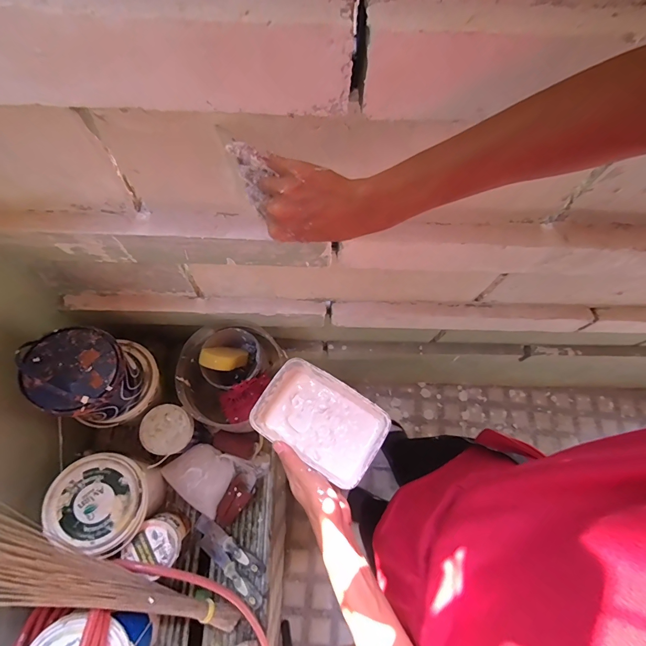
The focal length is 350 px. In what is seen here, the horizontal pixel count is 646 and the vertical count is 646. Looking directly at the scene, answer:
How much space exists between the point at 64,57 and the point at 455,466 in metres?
0.635

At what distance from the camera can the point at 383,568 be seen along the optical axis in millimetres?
495

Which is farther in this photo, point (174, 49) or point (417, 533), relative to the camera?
point (417, 533)

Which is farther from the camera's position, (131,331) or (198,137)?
(131,331)

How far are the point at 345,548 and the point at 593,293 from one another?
2.416 feet

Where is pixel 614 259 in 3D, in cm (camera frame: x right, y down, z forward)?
(46.9, -10.2, 56.5)

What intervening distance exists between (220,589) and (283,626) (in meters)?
0.695

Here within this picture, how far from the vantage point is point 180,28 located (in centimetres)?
26.6

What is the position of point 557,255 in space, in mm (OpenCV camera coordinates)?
(374, -108, 560)

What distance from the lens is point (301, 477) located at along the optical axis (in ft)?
1.423

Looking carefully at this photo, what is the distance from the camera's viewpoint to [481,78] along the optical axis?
30.6 centimetres

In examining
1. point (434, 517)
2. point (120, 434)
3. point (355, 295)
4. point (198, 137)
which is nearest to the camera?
point (198, 137)

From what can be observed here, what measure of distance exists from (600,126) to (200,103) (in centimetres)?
33.5

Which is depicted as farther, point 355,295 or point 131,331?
point 131,331

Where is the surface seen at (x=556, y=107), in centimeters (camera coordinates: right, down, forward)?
(18.2, -16.8, 27.4)

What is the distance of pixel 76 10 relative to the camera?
0.263 meters

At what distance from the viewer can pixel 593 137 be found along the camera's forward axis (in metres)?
0.268

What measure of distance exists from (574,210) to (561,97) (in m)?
0.326

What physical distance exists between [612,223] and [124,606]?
1063 millimetres

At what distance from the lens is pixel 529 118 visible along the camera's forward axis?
283mm

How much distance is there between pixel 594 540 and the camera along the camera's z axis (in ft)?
0.809

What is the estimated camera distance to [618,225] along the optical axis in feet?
1.825

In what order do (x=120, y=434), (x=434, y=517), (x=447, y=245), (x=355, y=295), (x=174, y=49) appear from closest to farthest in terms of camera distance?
(x=174, y=49) → (x=434, y=517) → (x=447, y=245) → (x=355, y=295) → (x=120, y=434)
